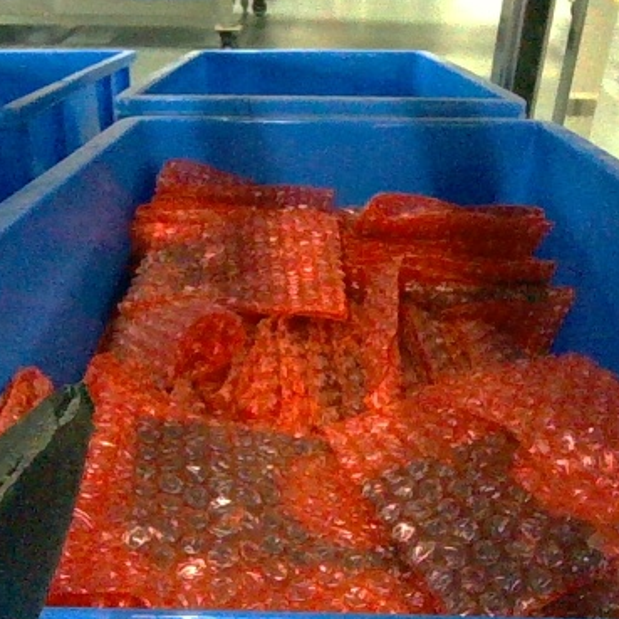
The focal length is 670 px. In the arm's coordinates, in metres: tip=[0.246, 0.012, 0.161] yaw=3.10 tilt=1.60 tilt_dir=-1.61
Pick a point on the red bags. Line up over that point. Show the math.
Red bags: pixel (301, 391)
Where the gripper would land: below the picture
Gap right in the picture ≈ -0.010 m
Gap up in the picture ≈ 0.183 m
Picture right, in the arm's axes = (cos(yaw), sin(yaw)) = (cos(3.10), sin(3.10)) = (-0.999, 0.042)
Picture up, in the arm's axes = (-sin(yaw), cos(yaw)) = (-0.042, -0.999)
Move = gap right × picture right + gap up × picture up = -0.010 × (-0.999, 0.042) + 0.183 × (-0.042, -0.999) = (0.002, -0.183) m
Goal = tip + move = (0.246, 0.012) + (0.002, -0.183) = (0.248, -0.171) m
Length of the move = √(0.002² + (-0.183)²) = 0.183 m
Lined up to begin with (within 0.02 m)? 0.183 ≥ 0.02, so no
